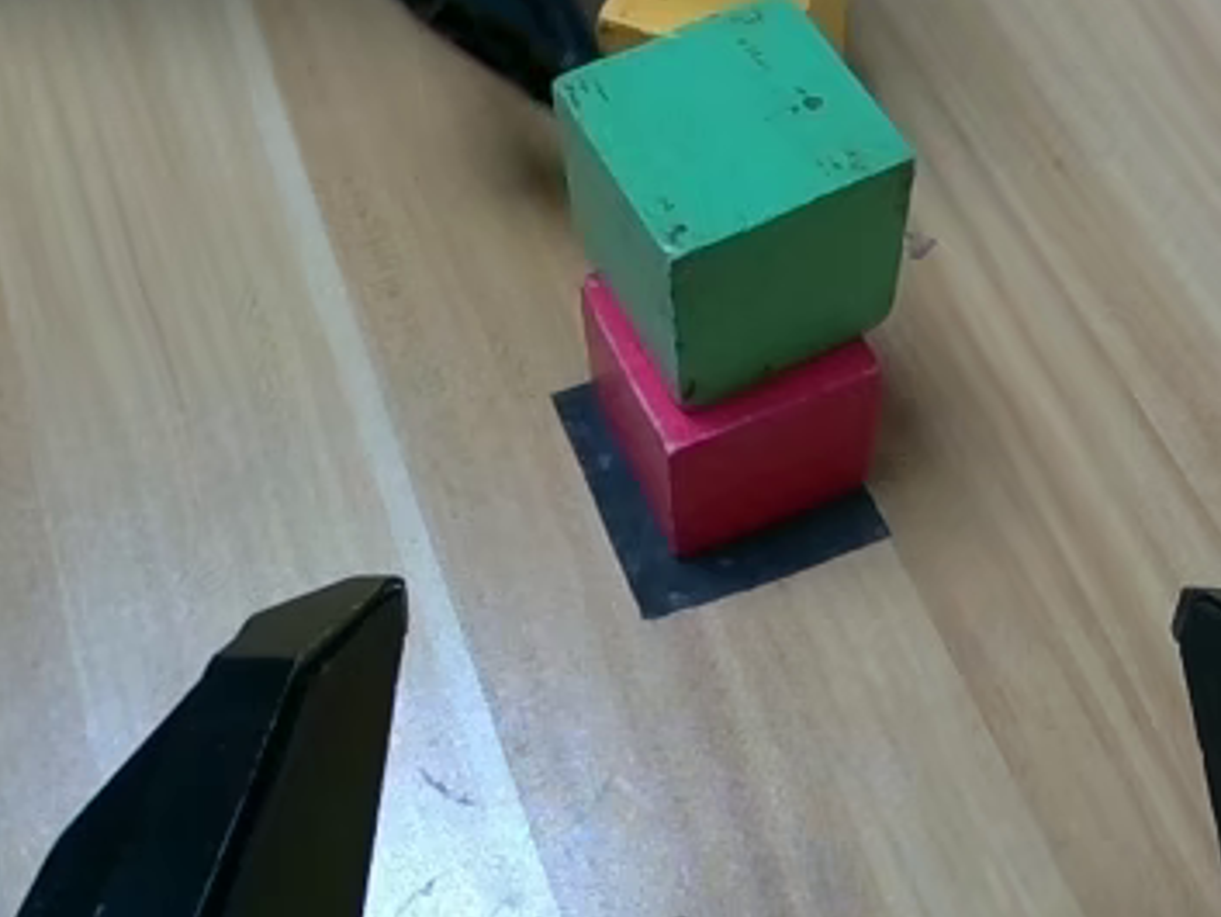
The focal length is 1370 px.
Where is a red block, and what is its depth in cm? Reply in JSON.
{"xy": [745, 461], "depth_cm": 24.0}
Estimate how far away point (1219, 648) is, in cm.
12.0
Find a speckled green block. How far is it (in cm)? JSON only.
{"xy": [738, 174], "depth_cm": 20.4}
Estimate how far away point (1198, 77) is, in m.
0.309
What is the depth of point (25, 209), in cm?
30.6
